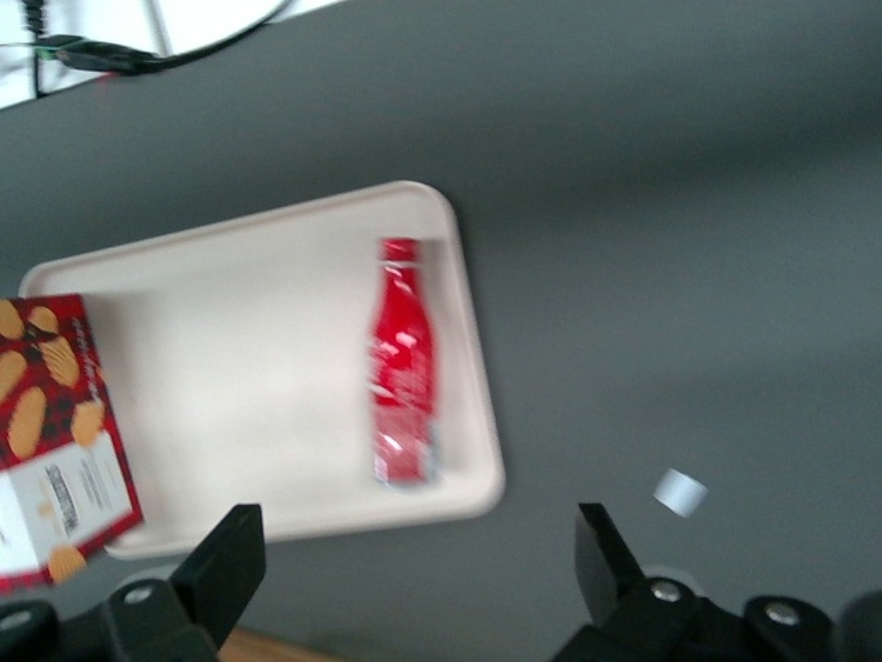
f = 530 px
<question>Where in the image can you see the tray? Not visible? Then just say "N/A".</question>
<answer><248, 388></answer>
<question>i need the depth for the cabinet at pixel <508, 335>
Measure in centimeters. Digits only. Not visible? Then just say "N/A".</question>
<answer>N/A</answer>
